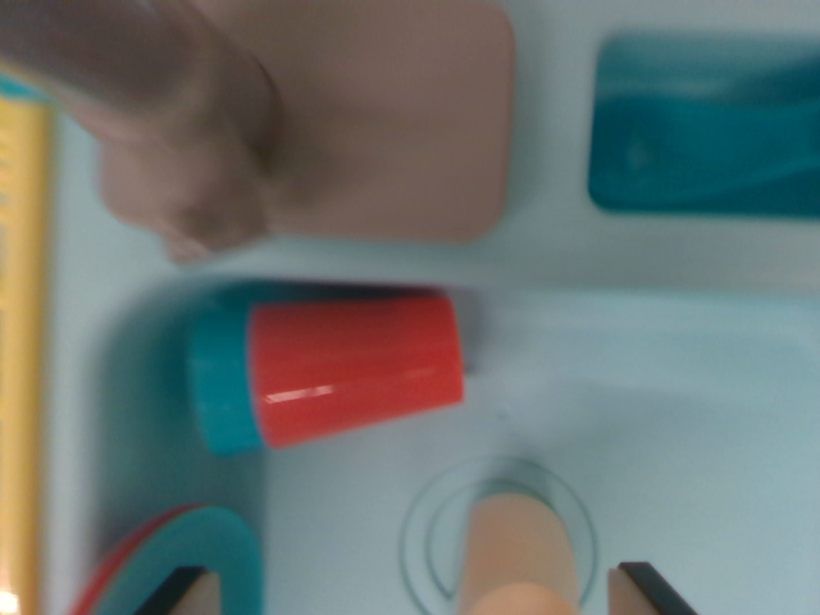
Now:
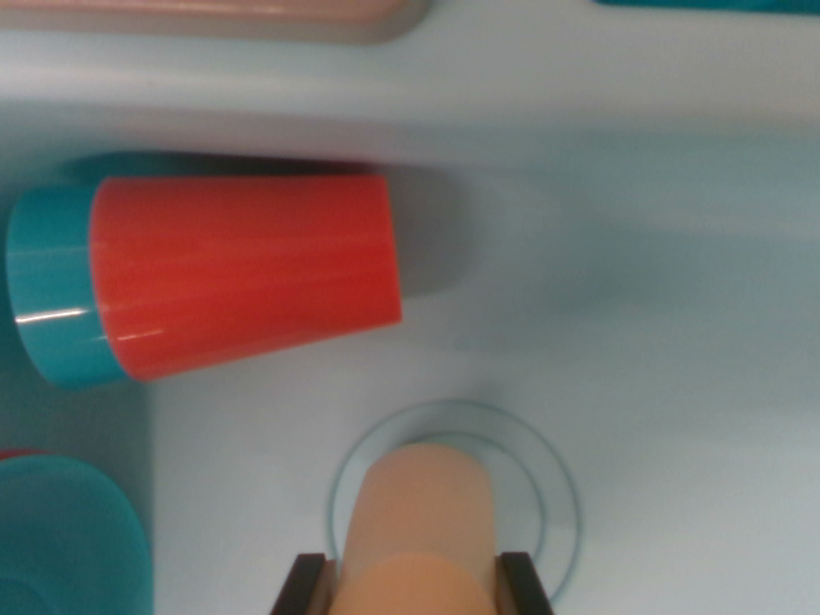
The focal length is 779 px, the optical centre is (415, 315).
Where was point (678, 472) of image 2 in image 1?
[668, 509]
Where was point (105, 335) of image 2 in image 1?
[254, 418]
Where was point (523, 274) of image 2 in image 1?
[547, 360]
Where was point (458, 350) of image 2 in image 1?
[498, 417]
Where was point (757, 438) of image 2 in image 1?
[728, 483]
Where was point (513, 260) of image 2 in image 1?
[540, 349]
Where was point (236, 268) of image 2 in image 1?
[347, 368]
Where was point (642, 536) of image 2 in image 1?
[641, 559]
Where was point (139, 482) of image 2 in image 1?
[254, 521]
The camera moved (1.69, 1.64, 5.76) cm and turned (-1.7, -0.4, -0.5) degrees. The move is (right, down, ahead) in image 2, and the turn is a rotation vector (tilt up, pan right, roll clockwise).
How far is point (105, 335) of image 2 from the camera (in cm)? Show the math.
Same point in image 1: (254, 418)
Lens distortion: small
With the camera's turn undone = (254, 418) rotated by (1.7, 0.4, 0.5) degrees = (259, 393)
Shift in x = 259 - 105 = 154 px
Pixels from centre = 259 - 415 = -156 px
Depth = (focal length * move right - pixels from centre * move ahead) / shift = (779 * 1.69 - (-156) * 5.76) / 154 = (1316.51 - (-898.56)) / 154 = 2215.07 / 154 = 14.4 cm
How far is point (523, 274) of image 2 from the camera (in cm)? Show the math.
Same point in image 1: (547, 360)
Lens distortion: small
With the camera's turn undone = (547, 360) rotated by (1.7, 0.4, 0.5) degrees = (552, 338)
Shift in y = 338 - 274 = 64 px
Pixels from centre = 338 - 315 = 23 px
Depth = (focal length * move down - pixels from centre * move ahead) / shift = (779 * 1.64 - 23 * 5.76) / 64 = (1277.56 - 132.48) / 64 = 1145.08 / 64 = 17.9 cm
